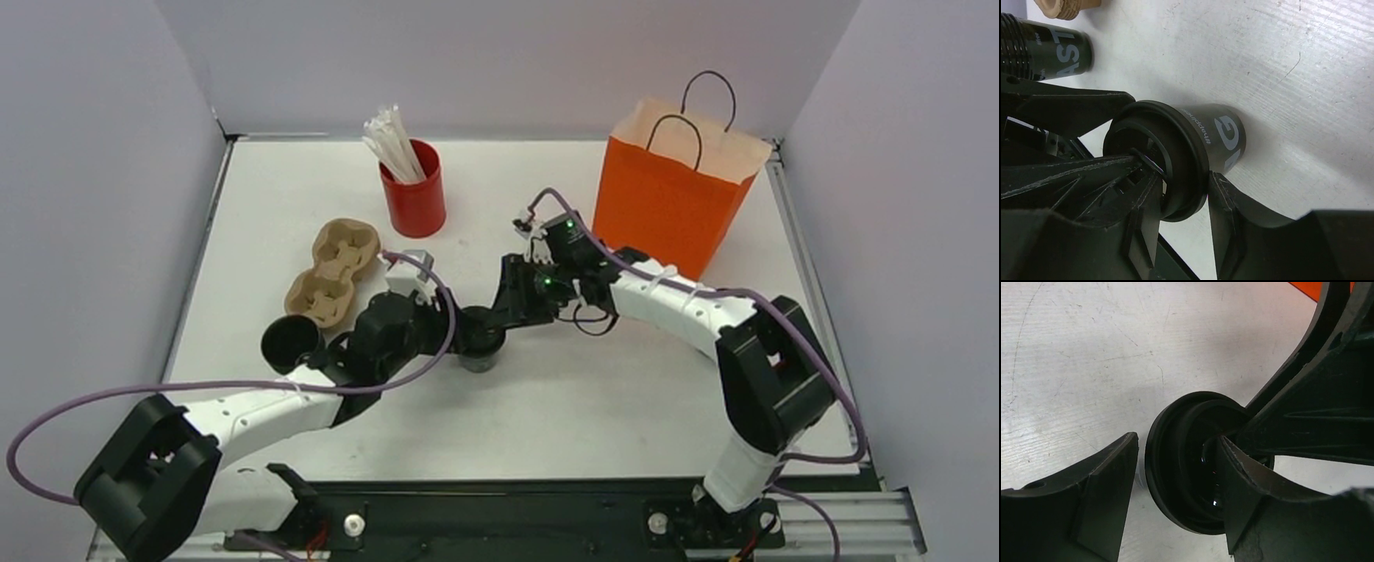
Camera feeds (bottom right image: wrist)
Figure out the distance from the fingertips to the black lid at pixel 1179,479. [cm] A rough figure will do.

2 cm

